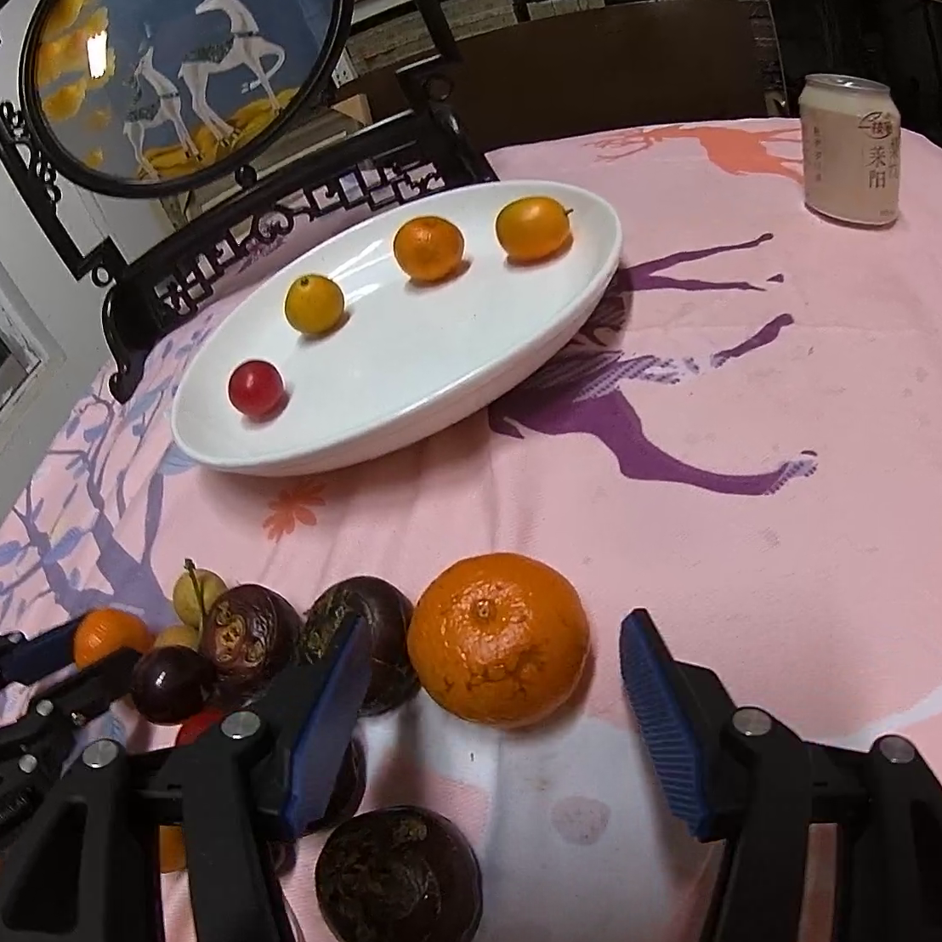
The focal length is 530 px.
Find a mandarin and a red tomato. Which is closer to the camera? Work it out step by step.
Mandarin: pixel (499, 638), depth ≈ 11.5 cm
Red tomato: pixel (253, 388), depth ≈ 23.5 cm
Comparison: 11.5 < 23.5
Answer: mandarin
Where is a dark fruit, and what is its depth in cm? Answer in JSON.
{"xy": [400, 883], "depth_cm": 9.0}
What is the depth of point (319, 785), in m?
0.076
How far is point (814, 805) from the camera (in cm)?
6.2
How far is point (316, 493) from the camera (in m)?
0.210
